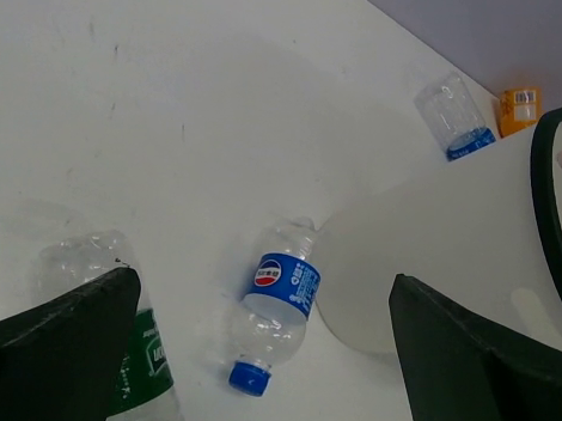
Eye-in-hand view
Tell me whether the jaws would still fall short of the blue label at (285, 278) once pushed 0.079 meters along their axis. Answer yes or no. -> yes
